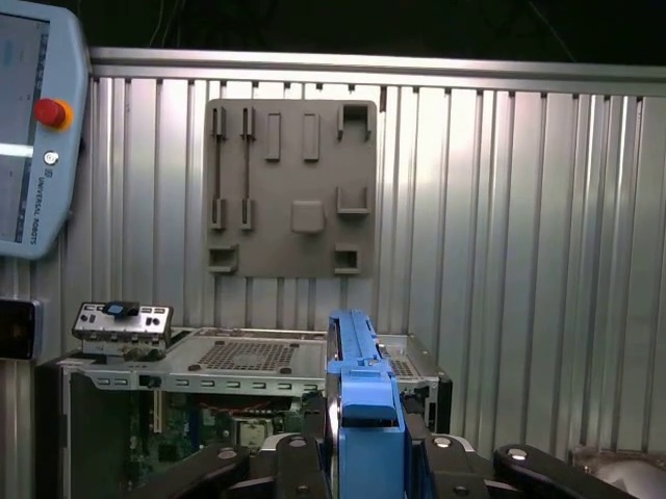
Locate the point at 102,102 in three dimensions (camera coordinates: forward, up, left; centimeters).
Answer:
(50.9, 19.0, 28.8)

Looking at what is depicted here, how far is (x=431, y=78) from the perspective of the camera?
508 mm

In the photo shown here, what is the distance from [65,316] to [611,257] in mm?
702

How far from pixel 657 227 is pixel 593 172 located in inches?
4.26

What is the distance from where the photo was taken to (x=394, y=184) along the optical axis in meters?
0.514

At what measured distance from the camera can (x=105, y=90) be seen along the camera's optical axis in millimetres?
508

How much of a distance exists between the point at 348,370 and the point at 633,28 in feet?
5.575

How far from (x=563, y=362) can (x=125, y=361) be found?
1.674 ft

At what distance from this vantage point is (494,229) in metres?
0.516

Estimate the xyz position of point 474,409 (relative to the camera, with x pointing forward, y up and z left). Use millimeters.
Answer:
(526, -199, -181)

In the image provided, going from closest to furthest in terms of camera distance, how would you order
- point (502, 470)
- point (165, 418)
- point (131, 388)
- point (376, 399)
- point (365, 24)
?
point (502, 470), point (376, 399), point (131, 388), point (165, 418), point (365, 24)

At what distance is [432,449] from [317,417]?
4.1 cm

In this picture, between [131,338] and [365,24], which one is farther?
[365,24]

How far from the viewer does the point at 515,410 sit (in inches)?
20.72

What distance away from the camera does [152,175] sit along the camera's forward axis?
513mm

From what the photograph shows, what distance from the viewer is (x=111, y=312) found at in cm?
37.8

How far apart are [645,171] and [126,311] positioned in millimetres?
622

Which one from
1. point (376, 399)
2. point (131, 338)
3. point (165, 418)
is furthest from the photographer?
point (165, 418)

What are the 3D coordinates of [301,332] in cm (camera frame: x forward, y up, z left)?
(51.0, -9.6, 3.9)

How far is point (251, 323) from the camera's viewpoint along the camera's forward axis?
52.1 cm

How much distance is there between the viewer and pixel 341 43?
51.86 inches

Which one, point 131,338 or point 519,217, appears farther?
point 519,217
